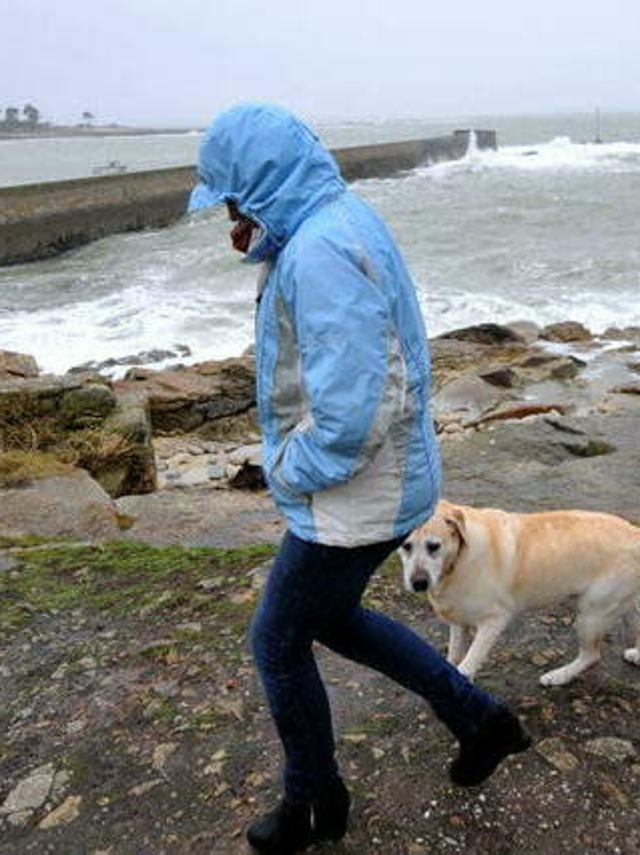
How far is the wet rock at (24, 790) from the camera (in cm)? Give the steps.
Endpoints: (5, 820), (56, 769)
Actual size ~ 22.3 cm
Size in the image = sqrt((56 - 5)**2 + (820 - 769)**2) = 72 px
Focal length ~ 950 px
Depth = focal length * actual size / size in the image = 950 * 22.3 / 72 = 294.2 cm
